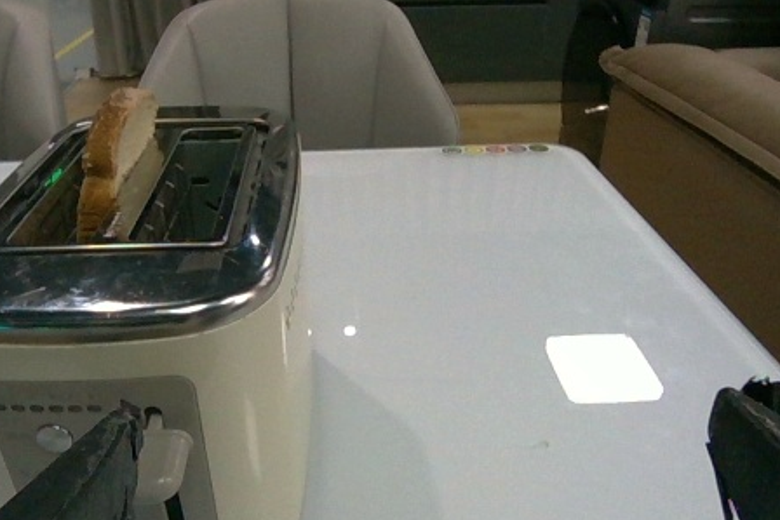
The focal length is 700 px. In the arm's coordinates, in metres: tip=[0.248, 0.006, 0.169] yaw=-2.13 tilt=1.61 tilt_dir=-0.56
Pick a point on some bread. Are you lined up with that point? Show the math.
Bread: at (115, 160)
Where the gripper would land if it went straight down: below the picture
Error right in the picture ≈ -0.118 m
Error up in the picture ≈ 0.239 m
Picture right, in the arm's axes = (cos(yaw), sin(yaw)) = (cos(-2.13), sin(-2.13)) = (-0.531, -0.848)
Picture up, in the arm's axes = (-sin(yaw), cos(yaw)) = (0.848, -0.531)
Move = error right * picture right + error up * picture up = -0.118 * (-0.531, -0.848) + 0.239 * (0.848, -0.531) = (0.265, -0.027) m
Target = tip + move = (0.248, 0.006) + (0.265, -0.027) = (0.513, -0.021) m
Distance to move = sqrt(0.265^2 + (-0.027)^2) = 0.266 m
Lined up (within 0.02 m)? 0.266 >= 0.02, so no
